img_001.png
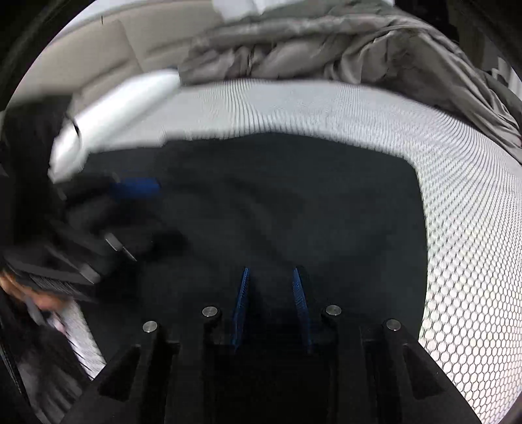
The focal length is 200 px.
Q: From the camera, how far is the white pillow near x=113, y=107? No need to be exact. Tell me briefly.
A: The depth is 46 cm.
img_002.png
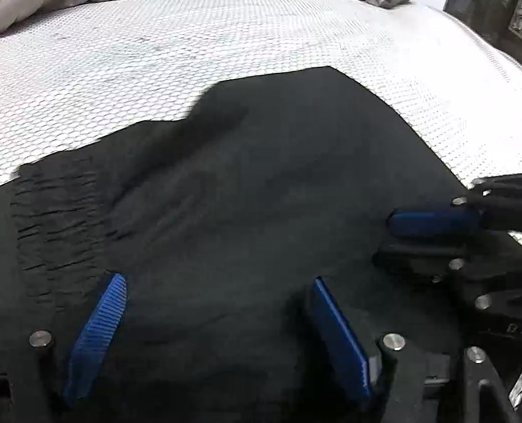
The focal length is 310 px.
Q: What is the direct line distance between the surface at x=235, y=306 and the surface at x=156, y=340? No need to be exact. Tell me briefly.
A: Around 4 cm.
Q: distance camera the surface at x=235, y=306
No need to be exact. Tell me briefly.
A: Approximately 14 cm.
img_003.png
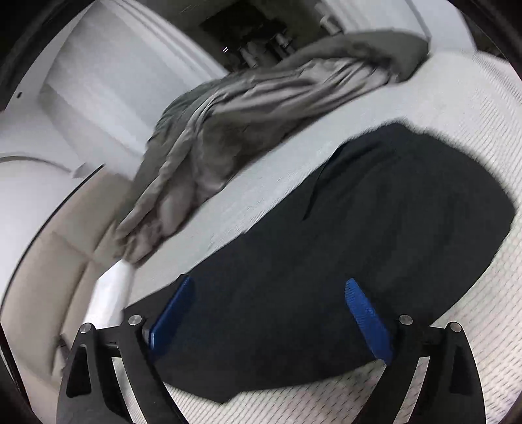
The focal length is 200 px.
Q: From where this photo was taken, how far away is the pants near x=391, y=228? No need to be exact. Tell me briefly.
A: 17 cm, roughly.
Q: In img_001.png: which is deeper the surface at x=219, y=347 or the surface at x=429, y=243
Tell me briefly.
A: The more distant is the surface at x=429, y=243.
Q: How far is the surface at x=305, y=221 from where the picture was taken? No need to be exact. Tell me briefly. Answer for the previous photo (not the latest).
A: Somewhere near 17 cm.
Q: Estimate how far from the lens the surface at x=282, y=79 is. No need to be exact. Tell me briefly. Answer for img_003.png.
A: Around 47 cm.
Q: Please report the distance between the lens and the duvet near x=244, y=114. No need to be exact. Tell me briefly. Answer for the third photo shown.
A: About 50 cm.
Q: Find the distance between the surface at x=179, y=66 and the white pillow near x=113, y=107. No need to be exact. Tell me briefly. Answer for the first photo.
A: About 29 cm, straight-line.
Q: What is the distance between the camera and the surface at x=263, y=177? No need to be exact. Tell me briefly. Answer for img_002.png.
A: I'd say 17 cm.
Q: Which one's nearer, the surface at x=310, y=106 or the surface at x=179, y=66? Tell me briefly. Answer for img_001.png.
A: Going with the surface at x=310, y=106.
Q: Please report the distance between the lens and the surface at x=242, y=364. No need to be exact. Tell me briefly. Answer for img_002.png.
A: About 12 cm.
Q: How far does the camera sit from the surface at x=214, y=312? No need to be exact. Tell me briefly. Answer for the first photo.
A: I'd say 8 cm.
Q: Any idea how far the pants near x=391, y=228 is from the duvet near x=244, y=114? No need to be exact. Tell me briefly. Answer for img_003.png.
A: Close to 49 cm.
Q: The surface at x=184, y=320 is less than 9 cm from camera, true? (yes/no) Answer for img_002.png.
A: No.
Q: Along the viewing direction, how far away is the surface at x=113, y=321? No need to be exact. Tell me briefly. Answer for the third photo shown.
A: It's about 60 cm away.
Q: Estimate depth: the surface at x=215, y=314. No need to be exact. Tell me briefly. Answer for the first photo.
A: Roughly 7 cm.
